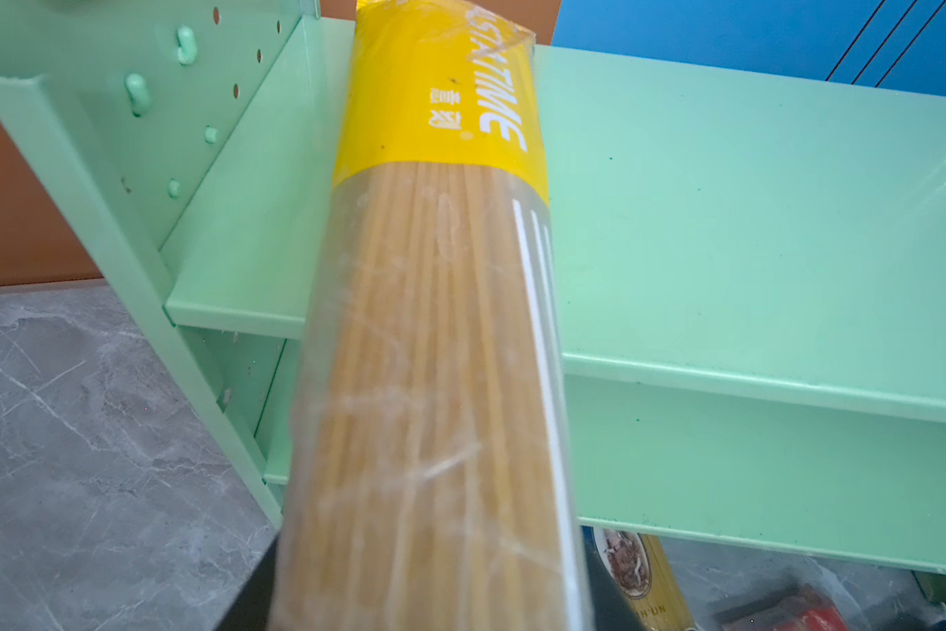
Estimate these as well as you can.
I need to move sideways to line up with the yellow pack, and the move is 0.6 cm right.
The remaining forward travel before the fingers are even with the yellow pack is 7.4 cm.
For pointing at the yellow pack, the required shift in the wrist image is up.
